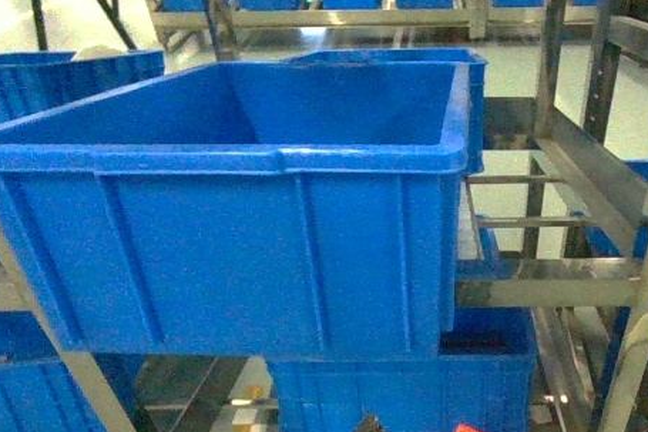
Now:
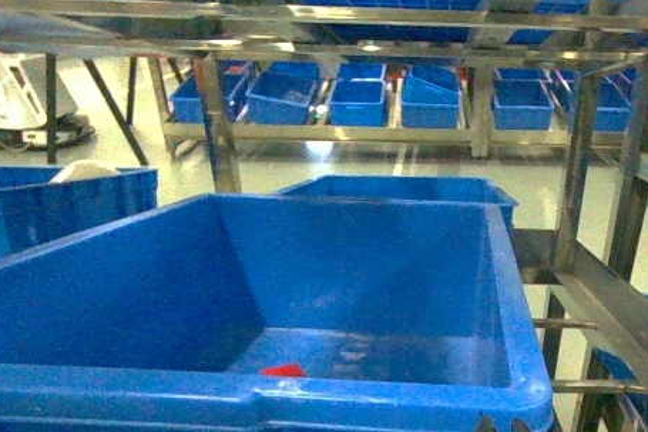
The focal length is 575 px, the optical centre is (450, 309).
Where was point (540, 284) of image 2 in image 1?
[523, 150]
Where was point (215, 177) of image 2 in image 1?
[218, 58]
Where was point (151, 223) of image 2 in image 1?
[177, 81]
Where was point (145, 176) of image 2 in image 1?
[153, 56]
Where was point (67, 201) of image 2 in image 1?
[91, 77]
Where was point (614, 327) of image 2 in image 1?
[578, 176]
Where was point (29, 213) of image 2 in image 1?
[61, 86]
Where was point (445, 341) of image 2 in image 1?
hidden
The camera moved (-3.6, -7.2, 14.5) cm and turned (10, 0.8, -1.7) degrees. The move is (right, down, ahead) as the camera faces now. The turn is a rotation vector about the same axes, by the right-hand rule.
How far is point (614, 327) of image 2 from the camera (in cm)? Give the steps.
In image 1: (578, 176)
Lens distortion: small
Without the rotation = (578, 176) rotated by (-10, -0.8, 1.7) degrees = (569, 282)
Parallax in x = 569 - 614 = -45 px
Pixels from centre = 569 - 450 = 119 px
Depth = (focal length * move right - pixels from centre * move ahead) / parallax = (575 * (-3.6) - 119 * 14.5) / (-45) = (-2070 - 1725.5) / (-45) = -3795.5 / (-45) = 84.3 cm
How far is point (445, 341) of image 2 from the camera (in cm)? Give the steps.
In image 1: hidden, so can't triangulate
Estimated depth: about 70.0 cm
